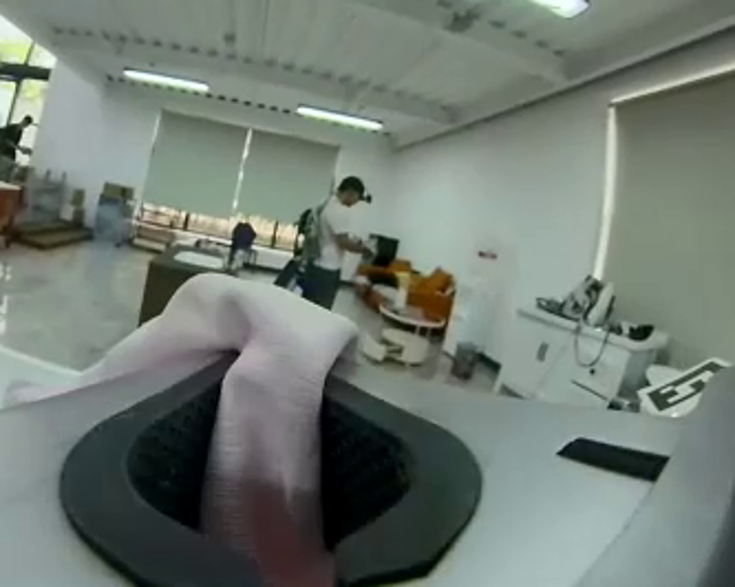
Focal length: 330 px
Query: Would you say the spot at (385, 84) lies more than 1.6 m from where the camera is?
Result: Yes
Query: Camera-to-spot at (510, 356) range, in meters? Tell me briefly.
Result: Looks like 2.85 m.
Query: dist the spot at (510, 356) to the spot at (268, 78), in meters? Tell me briefly.
Result: I'd say 3.80 m.
Query: Which is farther out, the spot at (563, 102) or the spot at (332, 129)? Tell me briefly.
Result: I think the spot at (332, 129).
Query: Which is the far one, the spot at (259, 195) or the spot at (268, 78)? Tell me briefly.
Result: The spot at (259, 195), by depth.
Query: Distance of the spot at (259, 195) relative to the spot at (332, 129), in meters? Tell me briefly.
Result: ~1.48 m
Query: How far is it from the spot at (563, 102) over to the spot at (385, 84), in meters? Tell me briefly.
Result: Just about 2.01 m.
Query: Looking at this photo, what's the depth of the spot at (5, 175), in meters? Tell me briefly.
Result: Looks like 2.64 m.
